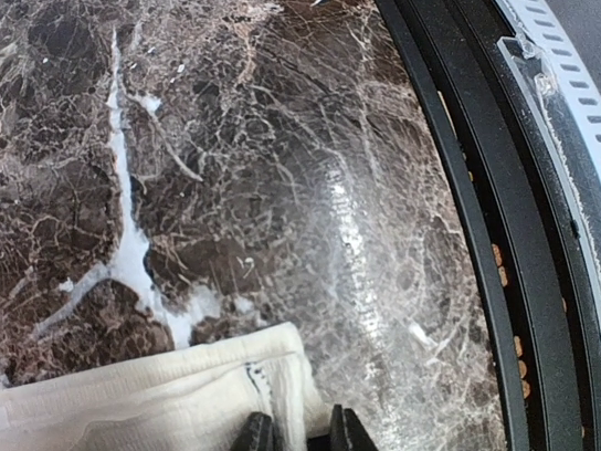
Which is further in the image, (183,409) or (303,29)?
(303,29)

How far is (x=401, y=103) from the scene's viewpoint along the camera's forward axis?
139 mm

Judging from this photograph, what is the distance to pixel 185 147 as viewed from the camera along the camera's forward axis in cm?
12.2

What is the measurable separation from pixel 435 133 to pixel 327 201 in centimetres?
5.4

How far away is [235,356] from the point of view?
0.10 m

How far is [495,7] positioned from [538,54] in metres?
0.04

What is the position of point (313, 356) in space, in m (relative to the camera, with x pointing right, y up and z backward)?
(0.004, -0.039, -0.109)

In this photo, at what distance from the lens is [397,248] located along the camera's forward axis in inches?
4.79

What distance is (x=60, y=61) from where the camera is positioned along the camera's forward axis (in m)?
0.13

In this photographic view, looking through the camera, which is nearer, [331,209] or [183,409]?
[183,409]

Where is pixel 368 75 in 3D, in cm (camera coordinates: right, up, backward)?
(2.7, 5.9, -14.1)

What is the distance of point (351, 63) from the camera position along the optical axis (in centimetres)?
14.2

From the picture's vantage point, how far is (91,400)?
0.298 feet

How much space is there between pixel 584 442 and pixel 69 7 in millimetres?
301

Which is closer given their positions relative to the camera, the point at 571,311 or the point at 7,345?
the point at 7,345

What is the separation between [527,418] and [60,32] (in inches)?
9.81

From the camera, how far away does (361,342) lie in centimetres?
11.2

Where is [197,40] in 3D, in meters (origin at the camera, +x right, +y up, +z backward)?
(-0.041, 0.074, -0.136)

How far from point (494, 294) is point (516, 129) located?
7.5 centimetres

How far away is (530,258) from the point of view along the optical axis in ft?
0.42

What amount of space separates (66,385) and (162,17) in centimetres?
14.6
